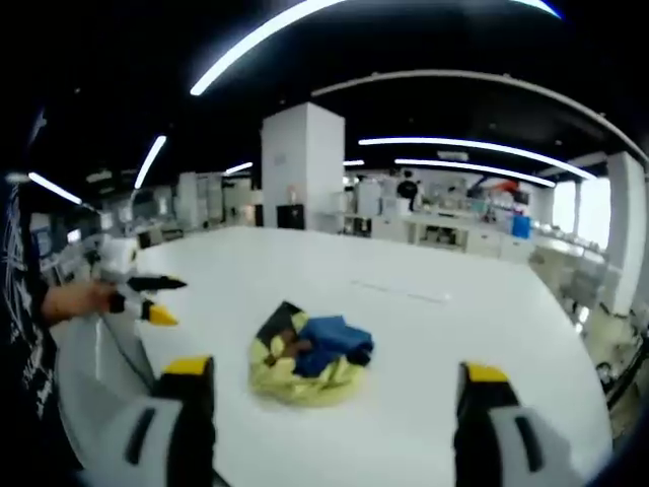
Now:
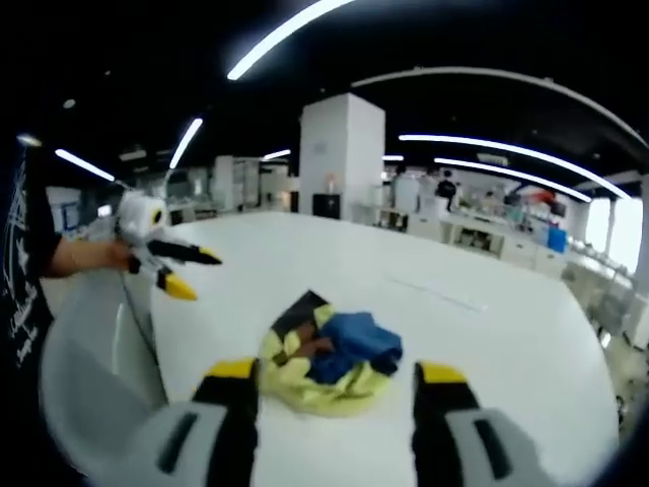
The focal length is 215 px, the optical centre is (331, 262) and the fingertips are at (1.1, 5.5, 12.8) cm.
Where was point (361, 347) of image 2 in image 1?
[336, 344]
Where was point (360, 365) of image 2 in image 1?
[337, 359]
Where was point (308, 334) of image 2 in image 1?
[289, 337]
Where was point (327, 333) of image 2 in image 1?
[305, 335]
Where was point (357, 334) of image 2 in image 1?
[331, 334]
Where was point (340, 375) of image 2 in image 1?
[321, 369]
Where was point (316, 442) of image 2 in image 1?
[310, 427]
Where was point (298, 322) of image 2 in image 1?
[280, 328]
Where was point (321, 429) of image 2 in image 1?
[312, 417]
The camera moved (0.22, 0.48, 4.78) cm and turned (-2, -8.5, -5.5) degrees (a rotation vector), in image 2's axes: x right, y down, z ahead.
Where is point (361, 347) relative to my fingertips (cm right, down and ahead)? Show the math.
Same point in image 1: (336, 344)
Lens distortion: small
With the camera's turn undone = (336, 344) rotated by (2, 8.5, 5.5) degrees = (360, 338)
Disparity in y = 338 − 347 = -9 px, too small to triangulate
Estimated depth ≈ 25.6 cm
Right of the camera ≈ 3.8 cm
Down from the camera ≈ 10.7 cm
From the fingertips = (right, down, depth) − fingertips = (3.8, 10.7, 25.6) − (1.1, 5.5, 12.8) = (2.7, 5.2, 12.8) cm
Between the fingers? no
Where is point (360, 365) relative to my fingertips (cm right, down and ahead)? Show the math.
Same point in image 1: (337, 359)
Lens distortion: too large to triangulate
Estimated depth ≈ 23.9 cm
Right of the camera ≈ 3.5 cm
Down from the camera ≈ 12.6 cm
From the fingertips = (right, down, depth) − fingertips = (3.5, 12.6, 23.9) − (1.1, 5.5, 12.8) = (2.4, 7.1, 11.1) cm
Between the fingers? no
